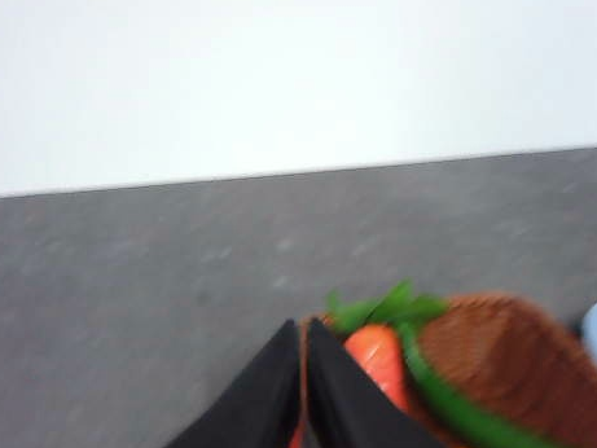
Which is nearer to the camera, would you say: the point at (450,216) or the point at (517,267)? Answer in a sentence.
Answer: The point at (517,267) is nearer the lens.
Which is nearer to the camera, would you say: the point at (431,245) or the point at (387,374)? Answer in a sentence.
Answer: The point at (387,374) is nearer the lens.
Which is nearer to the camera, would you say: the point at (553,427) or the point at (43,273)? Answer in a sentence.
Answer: The point at (553,427) is nearer the lens.
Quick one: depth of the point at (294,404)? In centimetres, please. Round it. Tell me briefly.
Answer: Estimated at 10 centimetres.
